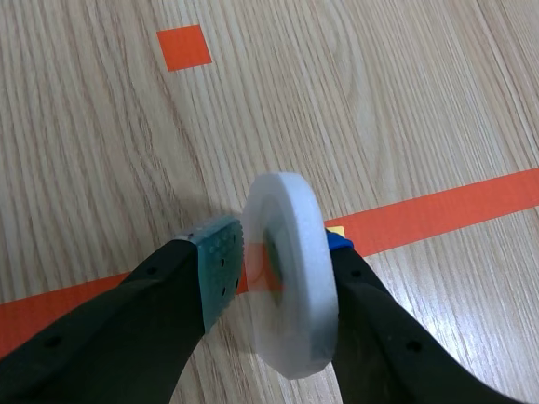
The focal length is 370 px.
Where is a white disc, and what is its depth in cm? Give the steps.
Location: (291, 279)
Edges: (277, 173), (303, 377)
Span in the image = √((303 − 277)² + (377 − 173)²) = 206 px
Actual span ≈ 4.9 cm
Depth = focal length × actual span / span in the image = 370 × 4.9 / 206 = 8.8 cm
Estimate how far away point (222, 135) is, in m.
0.160
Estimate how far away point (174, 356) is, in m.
0.091
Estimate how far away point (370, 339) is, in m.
0.066
